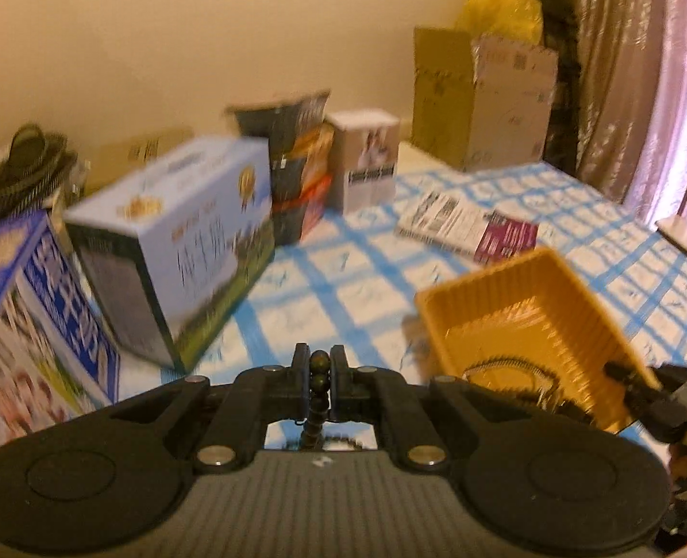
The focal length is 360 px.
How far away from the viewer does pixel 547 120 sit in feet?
3.141

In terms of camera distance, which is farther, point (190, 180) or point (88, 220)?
point (190, 180)

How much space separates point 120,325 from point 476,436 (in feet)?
1.374

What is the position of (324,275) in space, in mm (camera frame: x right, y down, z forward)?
(-30, -6, 553)

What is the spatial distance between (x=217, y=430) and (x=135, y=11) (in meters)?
1.166

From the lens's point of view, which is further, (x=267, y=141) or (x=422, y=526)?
(x=267, y=141)

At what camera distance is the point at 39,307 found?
8.77 inches

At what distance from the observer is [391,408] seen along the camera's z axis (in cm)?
8.0

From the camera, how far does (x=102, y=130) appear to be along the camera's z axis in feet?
2.761

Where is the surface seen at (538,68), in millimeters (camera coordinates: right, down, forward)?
(594, -613, 814)

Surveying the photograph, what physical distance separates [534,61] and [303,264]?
90.0 centimetres

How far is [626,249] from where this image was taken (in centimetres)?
65.9

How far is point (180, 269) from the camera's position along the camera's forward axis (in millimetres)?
340

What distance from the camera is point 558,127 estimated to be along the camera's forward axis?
1.536 metres

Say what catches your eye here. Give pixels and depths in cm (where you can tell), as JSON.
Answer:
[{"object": "orange tray", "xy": [538, 306], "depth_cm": 46.5}, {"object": "blue box", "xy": [23, 335], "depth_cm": 18.9}, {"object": "dark bead bracelet", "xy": [317, 383]}]

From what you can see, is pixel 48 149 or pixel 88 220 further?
pixel 48 149

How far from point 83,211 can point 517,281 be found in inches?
21.19

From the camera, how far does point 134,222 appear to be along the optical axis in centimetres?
27.9
